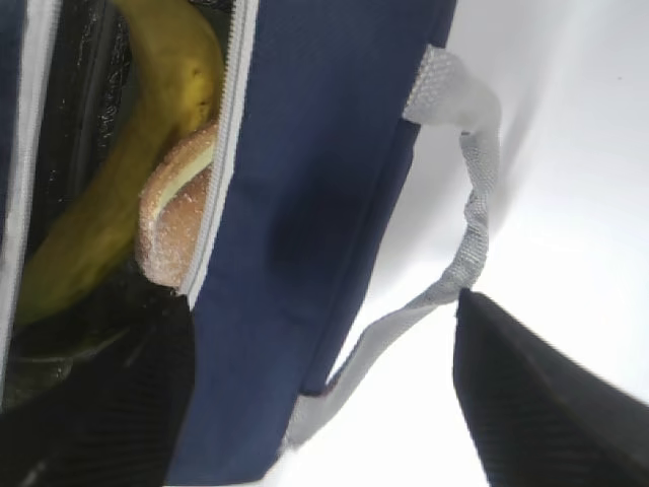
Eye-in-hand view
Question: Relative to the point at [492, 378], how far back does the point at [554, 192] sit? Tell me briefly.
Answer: Close to 6.6 inches.

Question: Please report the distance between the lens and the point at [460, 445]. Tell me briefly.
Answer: Its depth is about 11.4 inches.

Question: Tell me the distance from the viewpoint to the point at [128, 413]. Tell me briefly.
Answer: 3.3 inches from the camera.

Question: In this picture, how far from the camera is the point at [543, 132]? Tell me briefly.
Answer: Somewhere near 10.4 inches.

